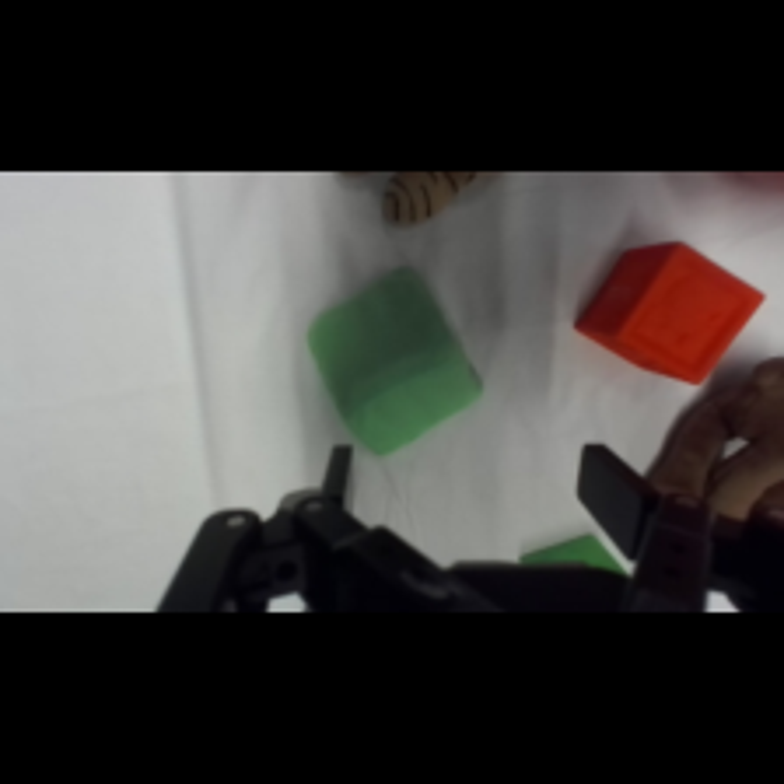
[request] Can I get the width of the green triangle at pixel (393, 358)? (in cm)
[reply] 7.4 centimetres
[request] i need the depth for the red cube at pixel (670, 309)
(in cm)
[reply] 22.2 centimetres
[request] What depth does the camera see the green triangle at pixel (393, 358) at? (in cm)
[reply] 21.6 centimetres
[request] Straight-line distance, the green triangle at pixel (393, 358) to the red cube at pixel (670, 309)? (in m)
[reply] 0.148 metres
